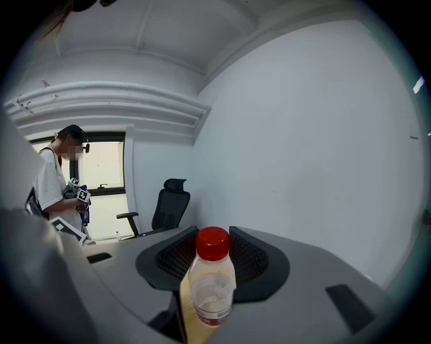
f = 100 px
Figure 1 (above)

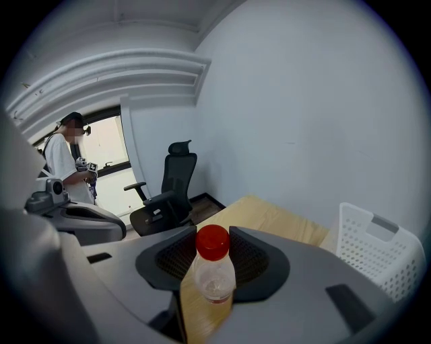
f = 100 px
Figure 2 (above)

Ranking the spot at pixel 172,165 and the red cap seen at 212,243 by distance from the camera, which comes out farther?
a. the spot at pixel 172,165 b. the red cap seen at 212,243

a

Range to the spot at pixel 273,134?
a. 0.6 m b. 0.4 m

a

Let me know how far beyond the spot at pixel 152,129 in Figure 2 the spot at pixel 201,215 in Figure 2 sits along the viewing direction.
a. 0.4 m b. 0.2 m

a

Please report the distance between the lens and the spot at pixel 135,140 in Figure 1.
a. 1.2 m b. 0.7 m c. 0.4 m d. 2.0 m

a

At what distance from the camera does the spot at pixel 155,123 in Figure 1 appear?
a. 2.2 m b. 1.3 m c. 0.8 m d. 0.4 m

b

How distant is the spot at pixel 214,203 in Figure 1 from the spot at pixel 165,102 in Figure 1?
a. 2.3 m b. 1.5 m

b

